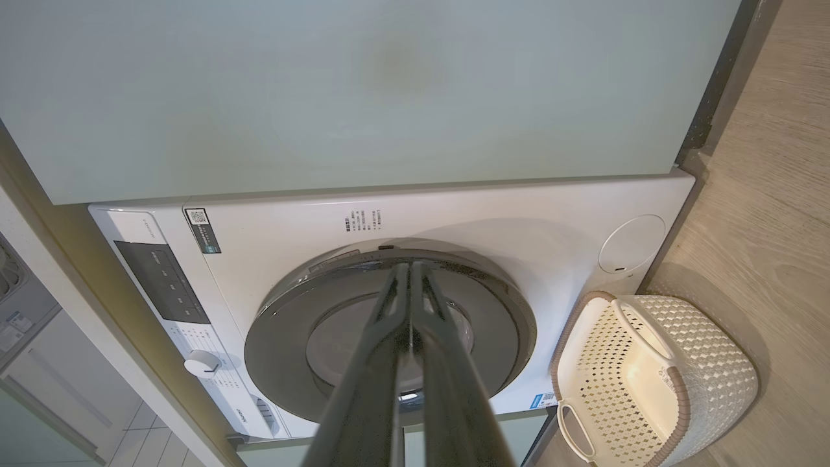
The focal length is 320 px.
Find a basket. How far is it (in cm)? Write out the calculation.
Location: (655, 378)
Opposite edges: (552, 379), (757, 379)
Size in pixels = 757 - 552 = 205 px
Actual size ≈ 31.4 cm
Distance from the camera = focal length * actual size / size in pixels = 320 * 31.4 / 205 = 49.0 cm
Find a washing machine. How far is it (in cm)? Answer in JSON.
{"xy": [257, 268], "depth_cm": 42.1}
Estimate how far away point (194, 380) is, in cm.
57.6
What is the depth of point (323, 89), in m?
0.316
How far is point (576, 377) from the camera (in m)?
0.618
